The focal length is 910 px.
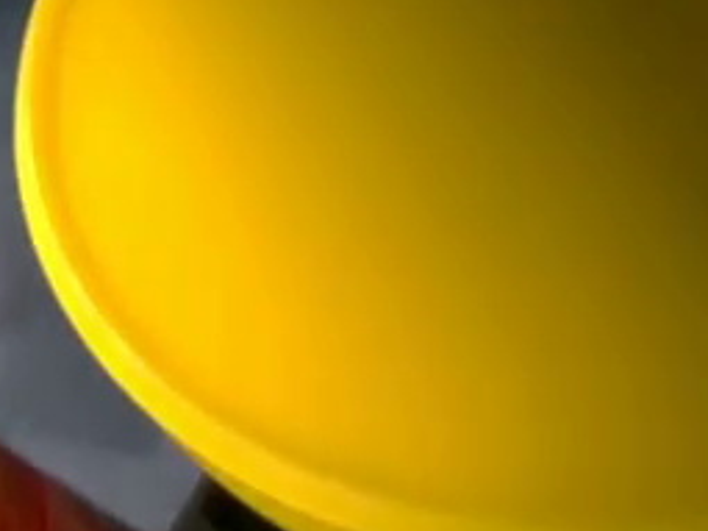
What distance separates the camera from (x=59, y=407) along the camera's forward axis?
0.33 m

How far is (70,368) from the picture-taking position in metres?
0.33

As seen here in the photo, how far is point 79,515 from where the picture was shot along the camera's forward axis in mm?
216

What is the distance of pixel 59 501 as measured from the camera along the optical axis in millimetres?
209
